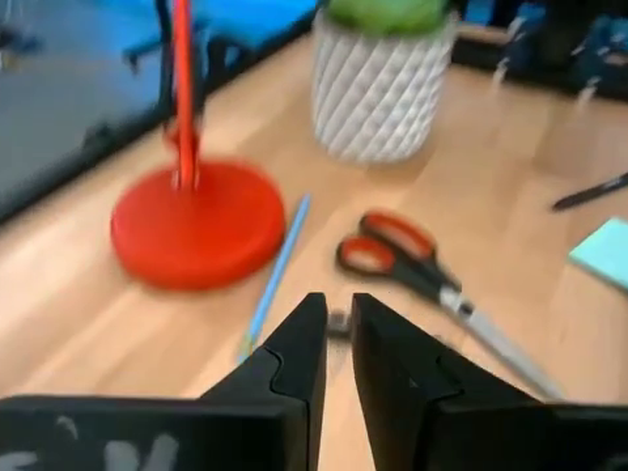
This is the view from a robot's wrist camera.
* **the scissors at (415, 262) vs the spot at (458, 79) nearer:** The scissors at (415, 262).
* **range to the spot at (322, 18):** 38 centimetres.
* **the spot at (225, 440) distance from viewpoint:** 3 centimetres.
